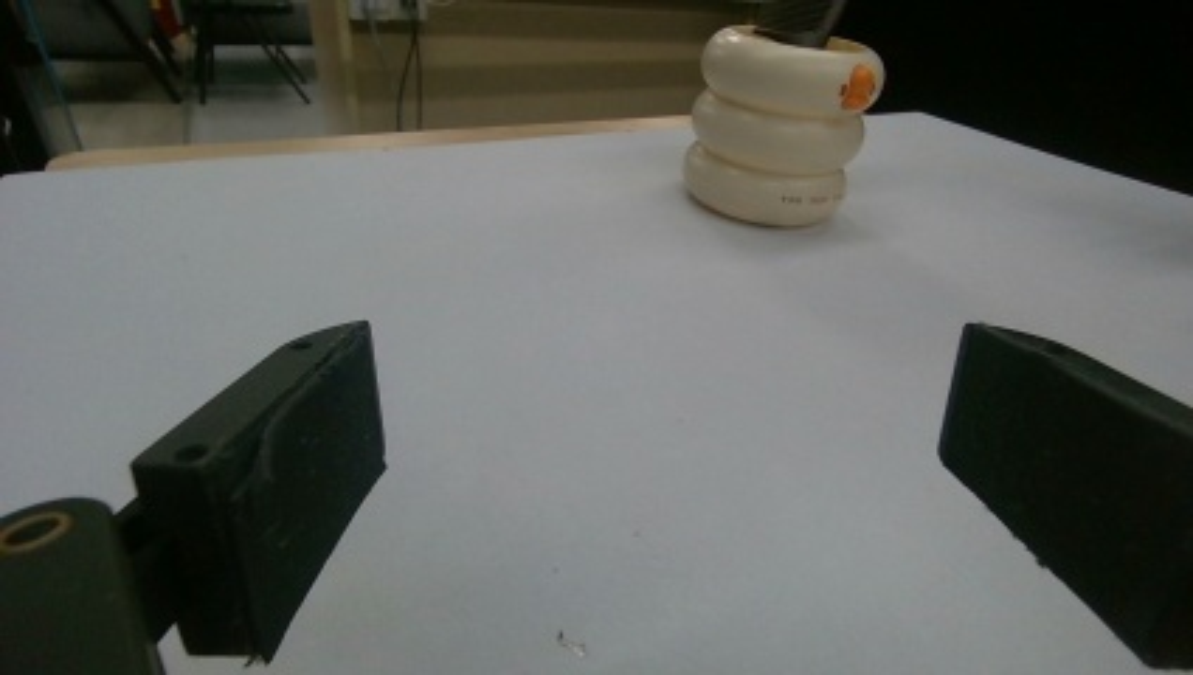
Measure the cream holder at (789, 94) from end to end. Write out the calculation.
Actual span ≈ 9.4 cm
Opposite edges: (765, 224), (796, 50)
Span in pixels = √((796 − 765)² + (224 − 50)²) = 177 px
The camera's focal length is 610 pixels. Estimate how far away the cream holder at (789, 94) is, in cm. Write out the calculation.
Depth = focal length × actual span ÷ span in pixels = 610 × 9.4 ÷ 177 = 32.4 cm
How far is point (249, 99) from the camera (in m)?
2.830
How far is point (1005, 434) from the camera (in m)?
0.088
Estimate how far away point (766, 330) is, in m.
0.273
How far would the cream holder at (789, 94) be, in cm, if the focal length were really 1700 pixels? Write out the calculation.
Depth = focal length × actual span ÷ span in pixels = 1700 × 9.4 ÷ 177 = 90.3 cm
